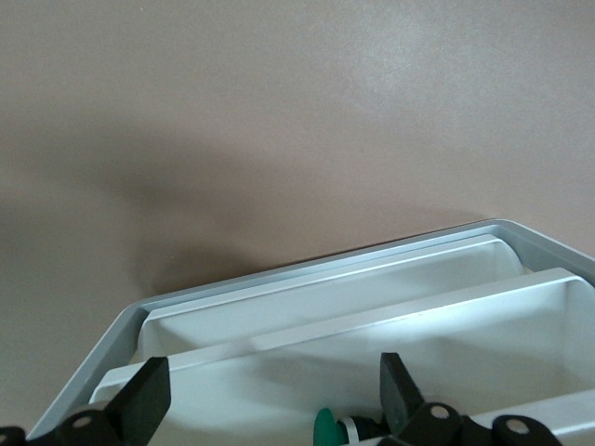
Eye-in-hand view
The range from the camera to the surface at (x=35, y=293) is 0.264 m.
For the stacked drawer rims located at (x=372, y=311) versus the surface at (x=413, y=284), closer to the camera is the stacked drawer rims located at (x=372, y=311).
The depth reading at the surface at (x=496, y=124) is 0.237 m.
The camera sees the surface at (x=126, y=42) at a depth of 0.211 m.
